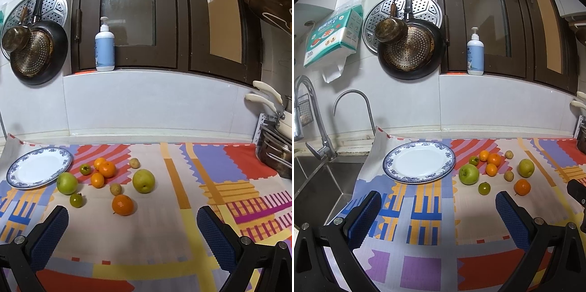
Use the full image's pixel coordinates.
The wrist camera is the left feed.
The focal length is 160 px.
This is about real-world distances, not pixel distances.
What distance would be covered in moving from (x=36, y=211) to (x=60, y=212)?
258mm

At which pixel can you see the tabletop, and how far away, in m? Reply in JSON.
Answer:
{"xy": [156, 239], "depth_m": 0.231}

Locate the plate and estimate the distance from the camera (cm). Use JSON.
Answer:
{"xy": [39, 167], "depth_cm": 38.9}

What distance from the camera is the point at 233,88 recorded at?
1.546ft

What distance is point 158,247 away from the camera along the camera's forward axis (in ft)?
0.707

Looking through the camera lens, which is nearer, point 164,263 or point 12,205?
point 164,263

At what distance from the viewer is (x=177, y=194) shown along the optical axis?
334 millimetres

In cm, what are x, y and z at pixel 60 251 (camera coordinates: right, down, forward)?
(-13.9, 17.2, 18.4)

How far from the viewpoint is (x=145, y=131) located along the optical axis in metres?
0.523

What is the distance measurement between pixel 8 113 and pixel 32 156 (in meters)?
0.227

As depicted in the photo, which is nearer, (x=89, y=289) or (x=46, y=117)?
(x=89, y=289)

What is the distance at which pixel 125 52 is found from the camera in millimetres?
462

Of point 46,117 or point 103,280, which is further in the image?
point 46,117

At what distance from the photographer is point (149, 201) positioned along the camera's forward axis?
312mm

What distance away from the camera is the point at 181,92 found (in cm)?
47.3

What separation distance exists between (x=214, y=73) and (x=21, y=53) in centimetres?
66.7

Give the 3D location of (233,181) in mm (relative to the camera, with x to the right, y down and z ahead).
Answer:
(252, 93, 383)

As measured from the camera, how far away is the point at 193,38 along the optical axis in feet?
1.455

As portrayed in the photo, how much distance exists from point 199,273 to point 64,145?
1.761 ft
